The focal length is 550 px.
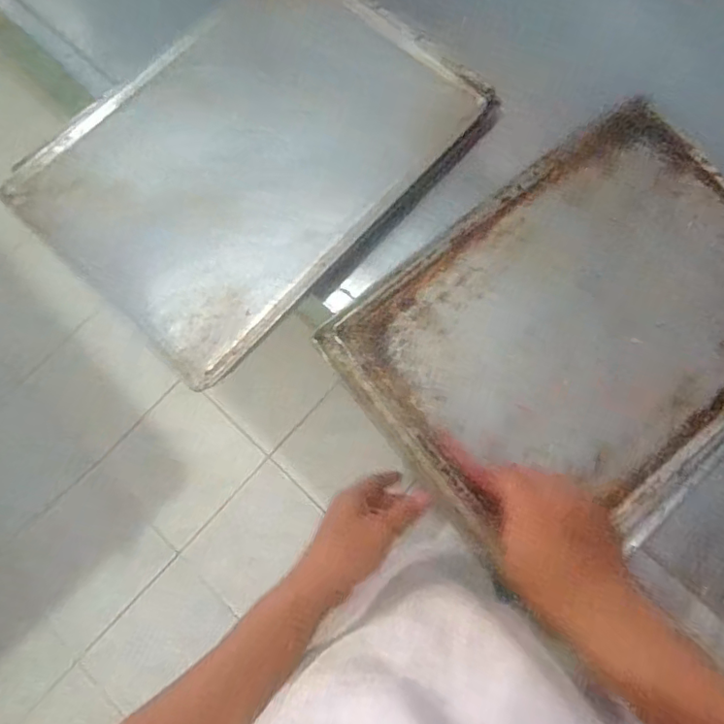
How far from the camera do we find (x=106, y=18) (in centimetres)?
87.8

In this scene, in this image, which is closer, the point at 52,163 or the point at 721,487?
the point at 721,487

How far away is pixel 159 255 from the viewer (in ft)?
2.039

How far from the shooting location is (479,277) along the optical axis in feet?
1.918

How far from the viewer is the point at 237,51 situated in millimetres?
645

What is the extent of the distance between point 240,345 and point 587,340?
359 millimetres

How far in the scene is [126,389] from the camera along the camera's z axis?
55.80 inches

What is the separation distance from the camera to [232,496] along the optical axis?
1417mm

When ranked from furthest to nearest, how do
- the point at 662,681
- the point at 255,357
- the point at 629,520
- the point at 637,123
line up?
the point at 255,357, the point at 637,123, the point at 629,520, the point at 662,681

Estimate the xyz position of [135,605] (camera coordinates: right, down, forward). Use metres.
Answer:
(-0.538, 0.577, 1.410)

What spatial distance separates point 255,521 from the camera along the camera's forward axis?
1403 mm

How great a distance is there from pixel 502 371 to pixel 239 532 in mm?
1030

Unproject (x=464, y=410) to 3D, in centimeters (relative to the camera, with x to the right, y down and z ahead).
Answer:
(10.7, 4.6, 56.1)

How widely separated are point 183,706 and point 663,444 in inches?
18.66

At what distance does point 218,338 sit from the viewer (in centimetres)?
57.4

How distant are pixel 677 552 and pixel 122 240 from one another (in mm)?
669

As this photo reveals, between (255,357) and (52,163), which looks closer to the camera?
(52,163)

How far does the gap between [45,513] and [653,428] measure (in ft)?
4.712

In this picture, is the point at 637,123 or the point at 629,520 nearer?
the point at 629,520

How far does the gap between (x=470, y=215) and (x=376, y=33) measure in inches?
10.29

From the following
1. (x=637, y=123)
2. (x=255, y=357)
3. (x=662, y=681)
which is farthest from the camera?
(x=255, y=357)

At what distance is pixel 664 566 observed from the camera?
540 millimetres

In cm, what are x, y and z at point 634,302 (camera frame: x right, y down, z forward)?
(29.0, -6.5, 56.1)
